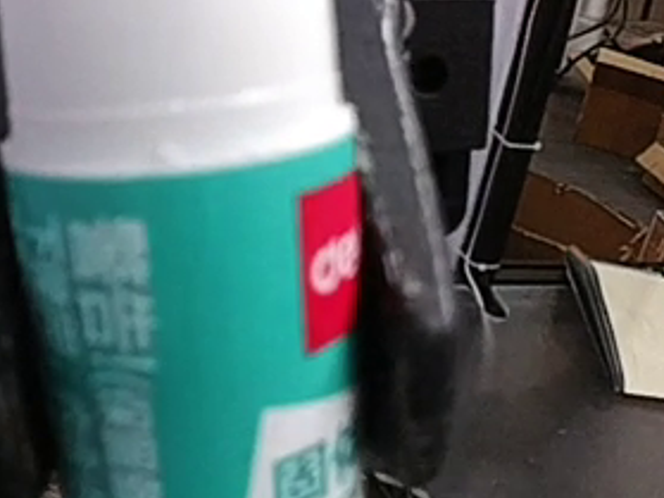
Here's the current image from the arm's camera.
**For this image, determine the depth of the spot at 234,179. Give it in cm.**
4.6

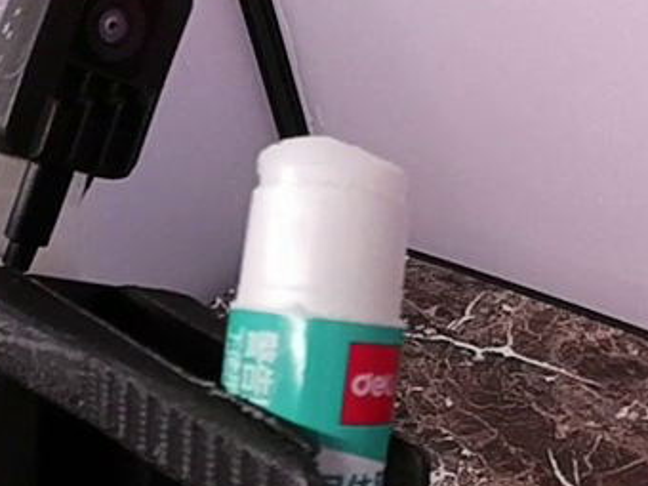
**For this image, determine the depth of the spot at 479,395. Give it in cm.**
56.0

